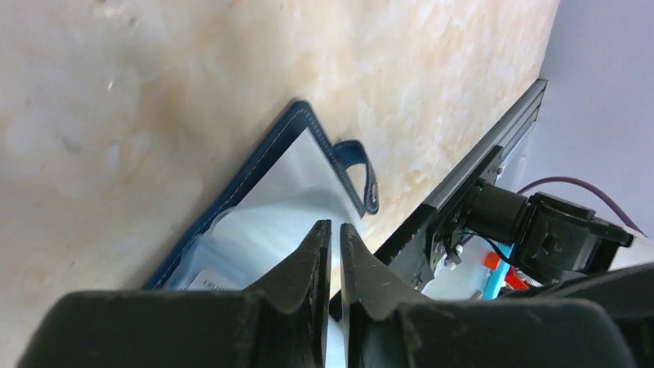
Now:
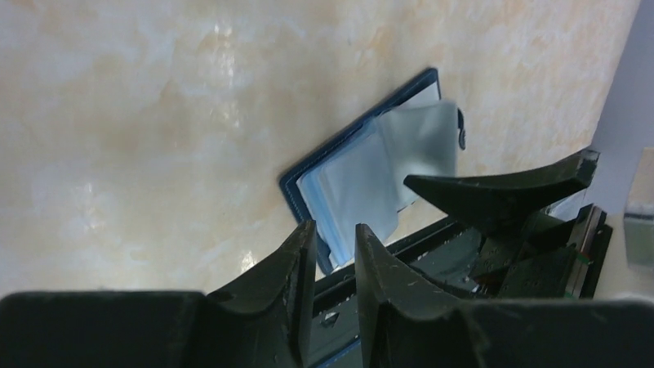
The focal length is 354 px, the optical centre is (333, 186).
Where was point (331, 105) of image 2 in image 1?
[90, 264]
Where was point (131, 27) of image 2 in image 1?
out of view
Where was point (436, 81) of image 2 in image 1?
[310, 121]
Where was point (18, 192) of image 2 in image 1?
out of view
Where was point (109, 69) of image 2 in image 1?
out of view
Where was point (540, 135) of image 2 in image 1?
[483, 98]
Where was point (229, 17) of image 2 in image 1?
out of view
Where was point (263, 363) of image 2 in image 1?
on the gripper
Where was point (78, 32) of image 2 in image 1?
out of view
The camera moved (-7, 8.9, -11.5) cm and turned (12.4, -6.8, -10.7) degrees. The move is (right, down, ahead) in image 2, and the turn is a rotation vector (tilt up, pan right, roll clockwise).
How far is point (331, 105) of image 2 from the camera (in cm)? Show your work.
In image 1: (90, 264)
Lens distortion: small
With the camera's turn undone = (90, 264) rotated by (-12.4, 6.8, 10.7) degrees = (119, 296)
Shift in x = 119 - 331 = -212 px
Pixels from centre = 119 - 333 = -214 px
Depth = (focal length * move right - pixels from centre * move ahead) / shift = (354 * (-7) - (-214) * (-11.5)) / (-212) = (-2478 - 2461) / (-212) = -4939 / (-212) = 23.3 cm
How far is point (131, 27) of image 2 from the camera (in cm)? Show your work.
In image 1: out of view, so can't triangulate
Depth: about 14.9 cm
